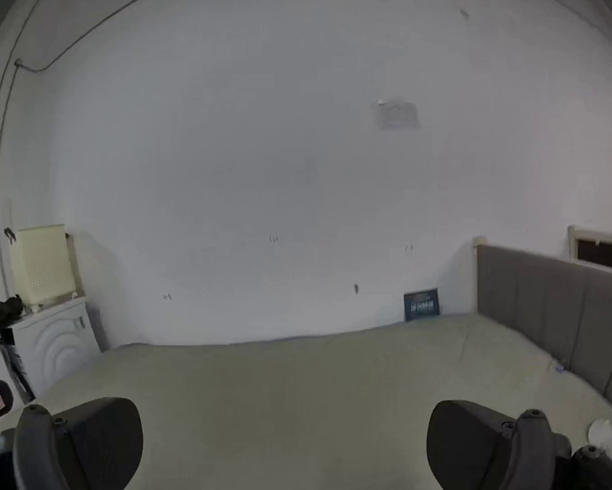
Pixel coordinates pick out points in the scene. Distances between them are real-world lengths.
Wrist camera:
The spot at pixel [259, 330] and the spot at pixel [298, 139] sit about 37 in from each other.
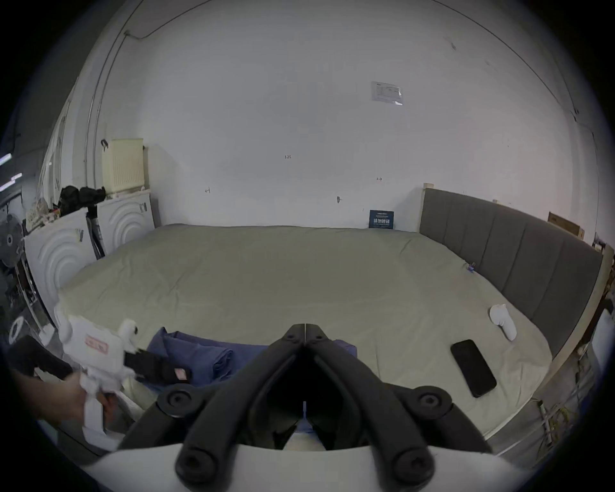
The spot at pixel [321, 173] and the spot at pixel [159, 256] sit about 42 in from each other.
